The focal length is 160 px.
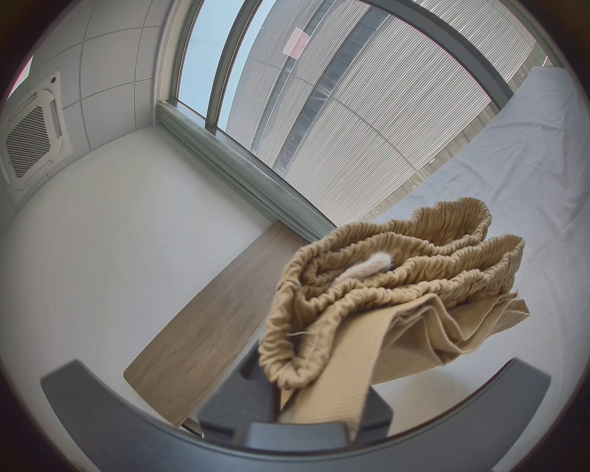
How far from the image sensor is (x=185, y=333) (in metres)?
0.660

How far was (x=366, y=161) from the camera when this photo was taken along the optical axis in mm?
855

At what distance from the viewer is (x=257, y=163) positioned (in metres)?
1.237

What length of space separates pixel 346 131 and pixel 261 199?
2.573 feet

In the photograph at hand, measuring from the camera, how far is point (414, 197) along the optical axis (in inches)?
24.34

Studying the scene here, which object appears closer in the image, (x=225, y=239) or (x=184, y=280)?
(x=184, y=280)

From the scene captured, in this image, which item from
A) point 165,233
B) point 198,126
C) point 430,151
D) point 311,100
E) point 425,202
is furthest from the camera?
point 198,126

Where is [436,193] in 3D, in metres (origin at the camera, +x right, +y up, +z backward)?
(0.547, 0.165, -0.474)

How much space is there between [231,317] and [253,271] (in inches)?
12.70

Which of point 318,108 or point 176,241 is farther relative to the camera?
point 176,241

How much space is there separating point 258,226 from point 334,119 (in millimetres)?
961

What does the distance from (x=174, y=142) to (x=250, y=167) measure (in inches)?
44.75

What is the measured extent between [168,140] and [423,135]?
226.6 cm

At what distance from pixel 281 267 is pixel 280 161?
81.1cm

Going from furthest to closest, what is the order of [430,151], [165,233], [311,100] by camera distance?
[165,233], [311,100], [430,151]

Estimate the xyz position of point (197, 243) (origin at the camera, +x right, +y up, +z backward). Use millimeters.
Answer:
(-672, -49, -998)

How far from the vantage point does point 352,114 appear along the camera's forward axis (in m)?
0.747

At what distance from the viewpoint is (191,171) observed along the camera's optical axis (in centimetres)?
127.2

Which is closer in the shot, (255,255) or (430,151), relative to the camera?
(430,151)

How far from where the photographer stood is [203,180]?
1.281 metres

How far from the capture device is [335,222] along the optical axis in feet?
3.951

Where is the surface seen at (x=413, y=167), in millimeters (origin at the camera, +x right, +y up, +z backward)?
(665, 381, -715)

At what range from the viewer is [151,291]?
0.707 m
